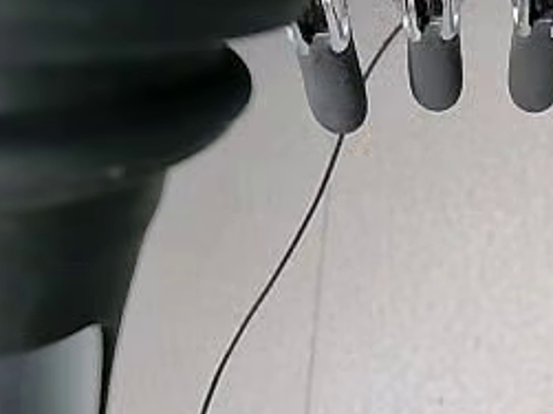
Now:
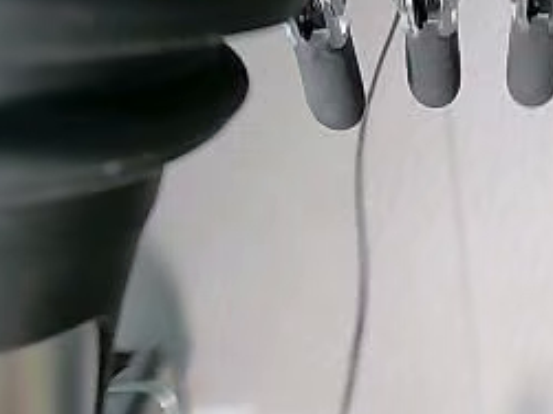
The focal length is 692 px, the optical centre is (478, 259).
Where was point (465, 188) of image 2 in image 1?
out of view
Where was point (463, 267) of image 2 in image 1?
out of view
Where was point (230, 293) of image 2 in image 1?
out of view
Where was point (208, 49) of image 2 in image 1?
on the gripper
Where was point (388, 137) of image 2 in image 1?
out of view
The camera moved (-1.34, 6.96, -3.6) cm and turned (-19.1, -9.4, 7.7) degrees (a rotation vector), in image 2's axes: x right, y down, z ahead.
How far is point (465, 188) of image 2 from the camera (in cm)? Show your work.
Match in image 1: out of view, so can't triangulate
Depth ~ 64.8 cm
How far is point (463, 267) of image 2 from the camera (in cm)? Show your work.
Match in image 1: out of view, so can't triangulate
Depth ~ 64.7 cm
